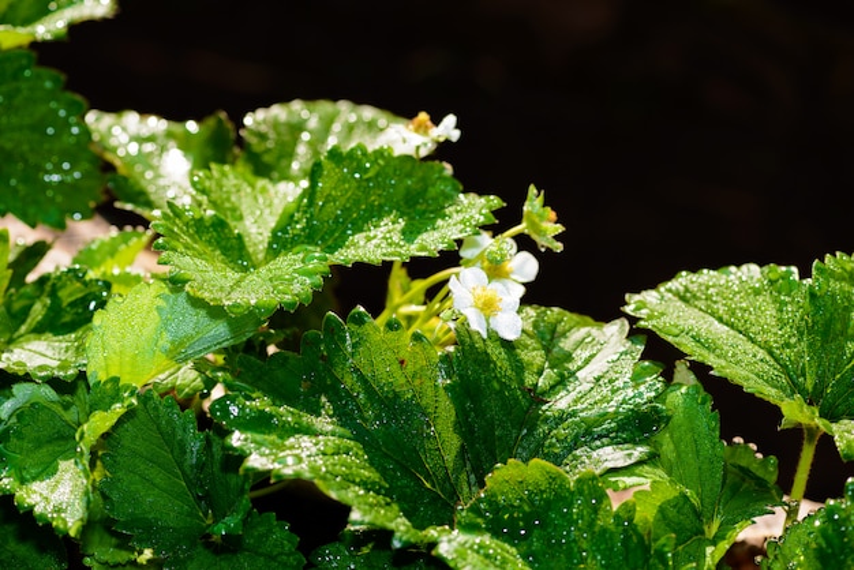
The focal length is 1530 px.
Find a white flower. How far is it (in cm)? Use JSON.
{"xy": [419, 135], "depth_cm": 43.1}
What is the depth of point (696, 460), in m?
0.377
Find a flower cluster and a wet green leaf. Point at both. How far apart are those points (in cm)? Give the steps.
Flower cluster: pixel (493, 284), depth: about 39.7 cm
Wet green leaf: pixel (310, 227), depth: about 41.1 cm
Difference across the image: about 5.1 cm
Depth difference = 41.1 - 39.7 = 1.4 cm
Straight-line distance = sqrt(difference across the image^2 + depth difference^2) = sqrt(5.1^2 + 1.4^2) = 5.3 cm
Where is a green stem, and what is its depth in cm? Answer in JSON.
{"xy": [802, 472], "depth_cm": 39.2}
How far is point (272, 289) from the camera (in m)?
0.372
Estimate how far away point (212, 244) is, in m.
0.401
